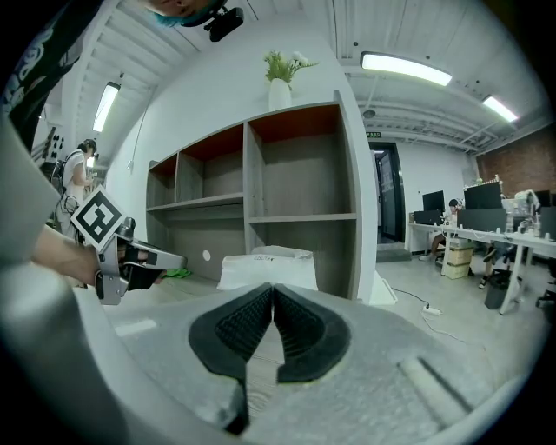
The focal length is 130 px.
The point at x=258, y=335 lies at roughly 8.0 centimeters from the camera.
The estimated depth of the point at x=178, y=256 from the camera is 19.0 centimeters.
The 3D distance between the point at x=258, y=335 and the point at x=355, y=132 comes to 52.3 centimeters.
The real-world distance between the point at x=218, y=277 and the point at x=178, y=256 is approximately 39.1 centimeters.
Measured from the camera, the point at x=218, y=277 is 52.3 centimeters away.
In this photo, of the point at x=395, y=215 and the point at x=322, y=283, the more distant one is the point at x=395, y=215.
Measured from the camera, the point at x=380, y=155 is 287.5 centimeters away.
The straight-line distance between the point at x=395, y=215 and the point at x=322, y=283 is 352.9 centimeters.
